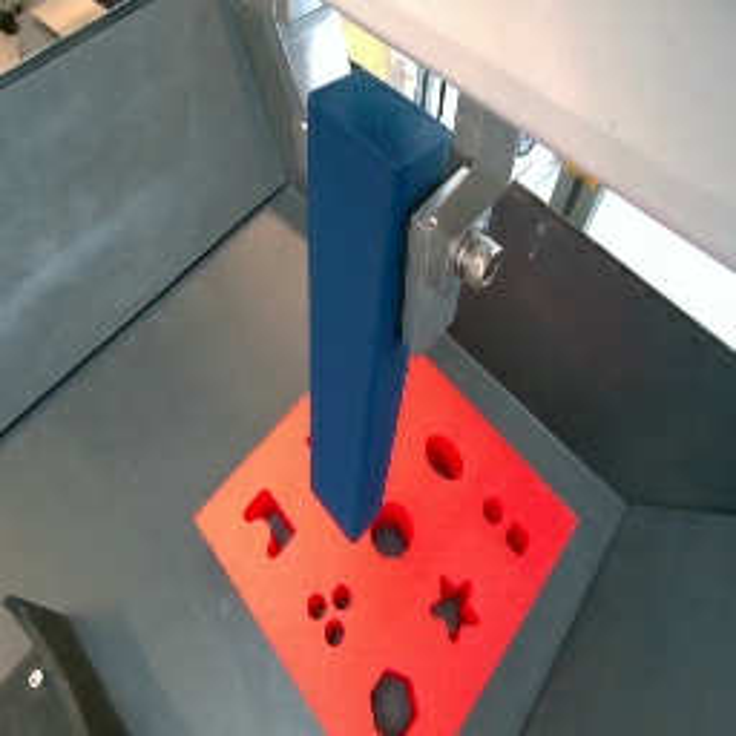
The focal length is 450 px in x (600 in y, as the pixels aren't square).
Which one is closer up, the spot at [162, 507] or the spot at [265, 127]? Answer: spot at [162, 507]
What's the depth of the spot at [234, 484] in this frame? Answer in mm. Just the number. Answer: 387
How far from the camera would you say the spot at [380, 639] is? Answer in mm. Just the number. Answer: 340
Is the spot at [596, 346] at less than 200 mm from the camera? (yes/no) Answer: no
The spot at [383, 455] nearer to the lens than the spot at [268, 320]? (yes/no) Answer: yes
